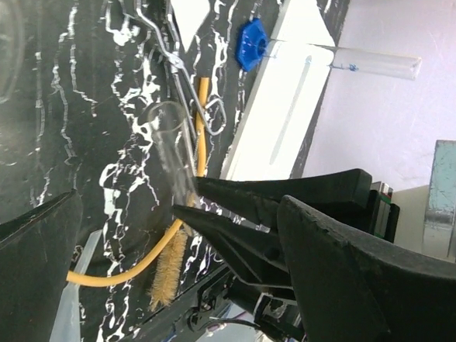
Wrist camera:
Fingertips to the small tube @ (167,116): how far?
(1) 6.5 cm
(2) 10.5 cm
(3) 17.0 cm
3
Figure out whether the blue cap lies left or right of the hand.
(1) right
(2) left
1
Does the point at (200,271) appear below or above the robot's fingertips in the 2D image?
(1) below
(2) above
1
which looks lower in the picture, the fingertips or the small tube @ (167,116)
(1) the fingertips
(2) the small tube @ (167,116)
1
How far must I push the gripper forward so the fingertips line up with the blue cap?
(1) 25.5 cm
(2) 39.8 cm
1
